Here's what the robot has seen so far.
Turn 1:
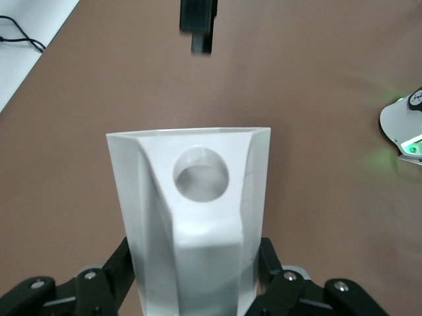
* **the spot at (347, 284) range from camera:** 10.2 centimetres
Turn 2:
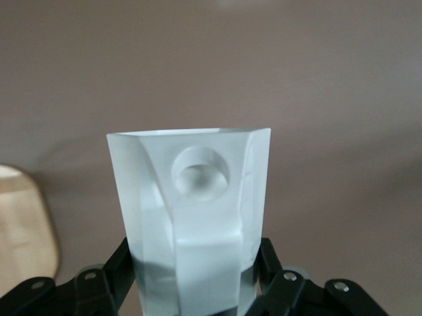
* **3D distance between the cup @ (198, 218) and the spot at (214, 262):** 2.2 centimetres
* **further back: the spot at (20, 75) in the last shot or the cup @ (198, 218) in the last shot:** the spot at (20, 75) in the last shot
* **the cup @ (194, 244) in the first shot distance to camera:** 10.5 centimetres
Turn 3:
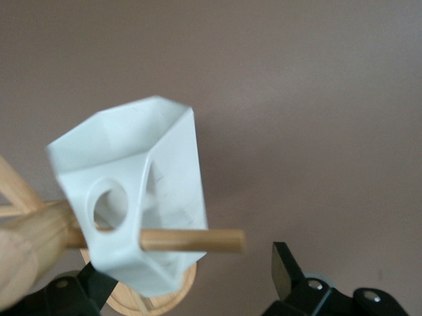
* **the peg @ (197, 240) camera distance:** 10.2 centimetres
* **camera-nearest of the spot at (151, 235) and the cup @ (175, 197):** the spot at (151, 235)
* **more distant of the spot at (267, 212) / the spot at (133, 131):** the spot at (267, 212)
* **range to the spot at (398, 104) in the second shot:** 57.1 centimetres
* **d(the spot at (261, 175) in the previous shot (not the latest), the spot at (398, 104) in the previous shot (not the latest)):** 38.2 centimetres
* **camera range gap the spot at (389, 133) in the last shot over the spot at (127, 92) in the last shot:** 12.0 centimetres
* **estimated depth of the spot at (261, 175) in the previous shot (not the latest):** 45.2 centimetres
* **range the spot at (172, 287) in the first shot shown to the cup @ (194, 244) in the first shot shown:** 3.5 centimetres
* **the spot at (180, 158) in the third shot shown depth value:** 13.4 centimetres
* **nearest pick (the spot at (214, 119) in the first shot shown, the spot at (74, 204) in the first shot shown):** the spot at (74, 204) in the first shot shown
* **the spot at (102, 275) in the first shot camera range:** 11.4 centimetres
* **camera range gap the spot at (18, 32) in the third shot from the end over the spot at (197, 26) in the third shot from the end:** 38.8 centimetres
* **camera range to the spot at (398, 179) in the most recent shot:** 48.9 centimetres
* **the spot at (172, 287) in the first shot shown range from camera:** 12.5 centimetres
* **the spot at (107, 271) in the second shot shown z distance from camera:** 11.8 centimetres
